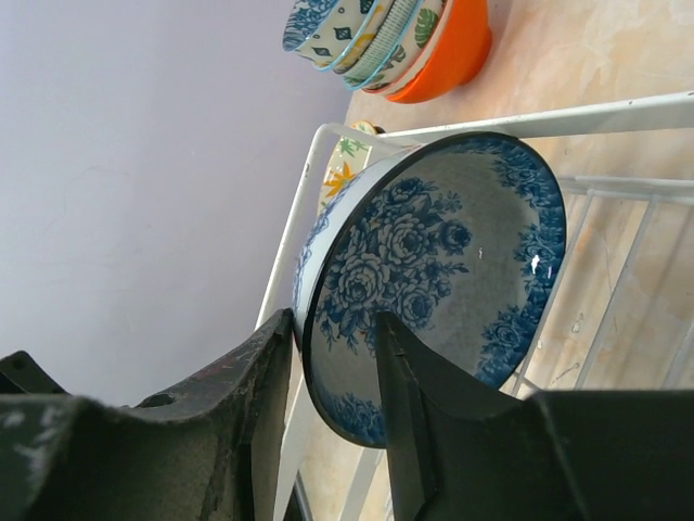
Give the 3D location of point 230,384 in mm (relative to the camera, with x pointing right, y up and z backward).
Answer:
(-24, -24, -86)

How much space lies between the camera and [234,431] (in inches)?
2.83

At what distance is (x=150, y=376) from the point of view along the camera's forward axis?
724 millimetres

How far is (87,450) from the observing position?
3.6 centimetres

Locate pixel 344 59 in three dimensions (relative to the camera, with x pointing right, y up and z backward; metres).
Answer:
(-0.002, 0.143, -0.296)

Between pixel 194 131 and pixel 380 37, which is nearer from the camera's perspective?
pixel 380 37

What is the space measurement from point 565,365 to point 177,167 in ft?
1.998

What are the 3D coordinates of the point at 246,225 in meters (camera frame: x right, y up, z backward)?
(-0.166, 0.065, -0.706)

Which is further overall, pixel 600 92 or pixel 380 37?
pixel 380 37

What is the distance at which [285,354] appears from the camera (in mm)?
132

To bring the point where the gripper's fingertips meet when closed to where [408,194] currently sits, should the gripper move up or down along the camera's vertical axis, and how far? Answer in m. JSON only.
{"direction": "up", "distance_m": 0.049}

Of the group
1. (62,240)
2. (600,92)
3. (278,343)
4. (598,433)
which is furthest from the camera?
(62,240)

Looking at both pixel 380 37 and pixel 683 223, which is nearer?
pixel 683 223

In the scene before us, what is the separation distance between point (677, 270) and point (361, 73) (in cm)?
23.5

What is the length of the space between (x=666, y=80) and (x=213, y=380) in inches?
9.16

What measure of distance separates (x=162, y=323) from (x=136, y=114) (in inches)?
13.05

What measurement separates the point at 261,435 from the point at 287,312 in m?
0.059

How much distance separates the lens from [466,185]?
173mm

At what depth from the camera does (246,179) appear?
0.687 meters

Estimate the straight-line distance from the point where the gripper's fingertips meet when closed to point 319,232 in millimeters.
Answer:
32

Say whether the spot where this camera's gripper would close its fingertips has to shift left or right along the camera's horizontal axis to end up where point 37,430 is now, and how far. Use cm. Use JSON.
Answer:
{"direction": "left", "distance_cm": 2.0}

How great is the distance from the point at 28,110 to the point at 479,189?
2.162 feet

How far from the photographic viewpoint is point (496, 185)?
0.172 meters

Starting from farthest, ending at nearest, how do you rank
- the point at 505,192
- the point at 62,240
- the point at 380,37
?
the point at 62,240
the point at 380,37
the point at 505,192

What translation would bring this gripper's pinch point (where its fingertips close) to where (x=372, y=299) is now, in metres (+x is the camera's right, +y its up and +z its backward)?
(0.015, 0.005, -0.036)

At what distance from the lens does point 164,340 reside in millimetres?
715

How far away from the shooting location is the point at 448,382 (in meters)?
0.088
